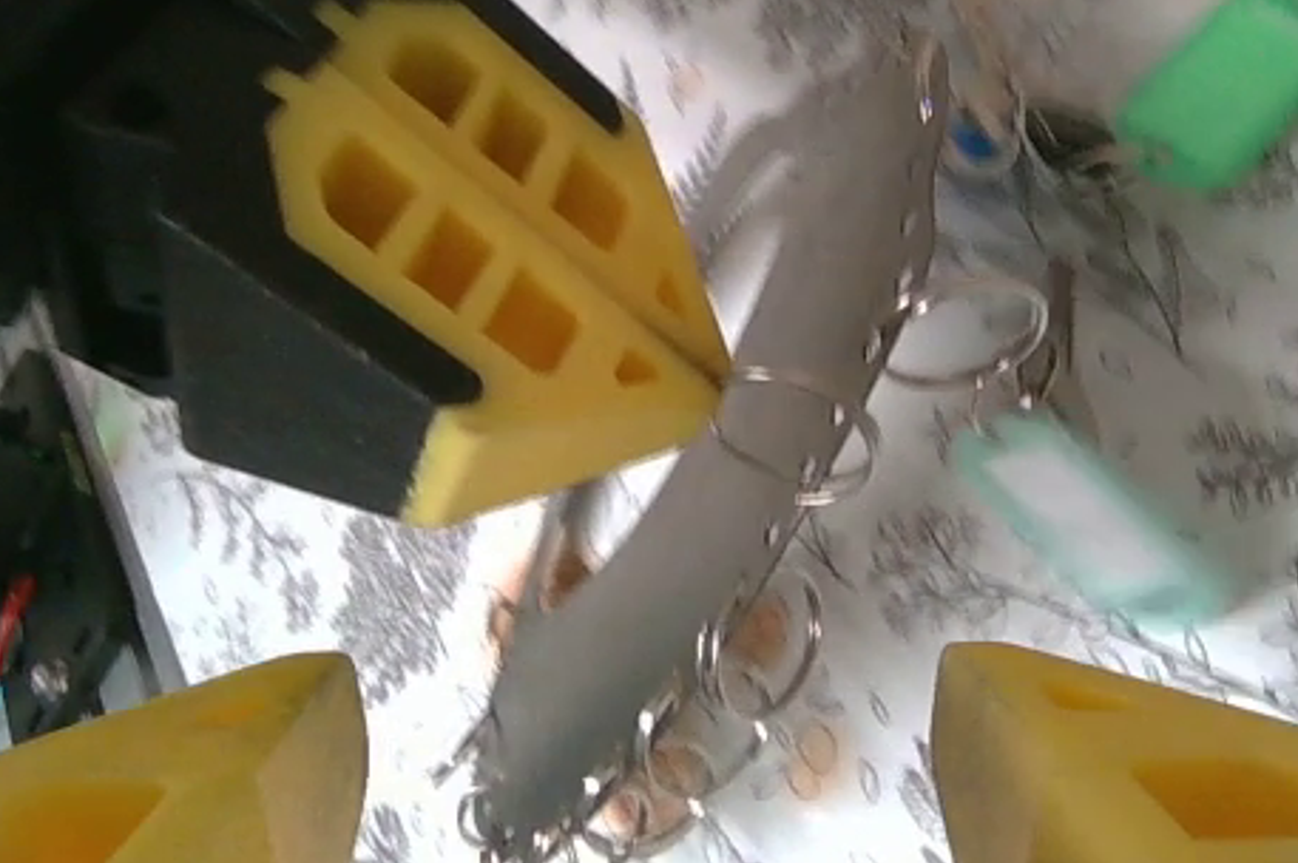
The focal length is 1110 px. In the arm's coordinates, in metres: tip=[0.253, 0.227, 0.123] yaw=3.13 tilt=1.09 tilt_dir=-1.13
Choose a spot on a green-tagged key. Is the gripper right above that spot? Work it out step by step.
Green-tagged key: at (1200, 123)
Spot straight below the gripper: (1118, 757)
Error right in the image: about 0.038 m
Error up in the image: about 0.095 m
Image right, in the arm's axes = (cos(yaw), sin(yaw)) = (cos(3.13), sin(3.13)) = (-1.000, 0.012)
Image up, in the arm's axes = (-sin(yaw), cos(yaw)) = (-0.012, -1.000)
Move = error right * image right + error up * image up = 0.038 * (-1.000, 0.012) + 0.095 * (-0.012, -1.000) = (-0.039, -0.095) m
Target = tip + move = (0.253, 0.227) + (-0.039, -0.095) = (0.214, 0.132) m
Distance to move = sqrt((-0.039)^2 + (-0.095)^2) = 0.103 m
Lined up (within 0.02 m)? 0.103 >= 0.02, so no
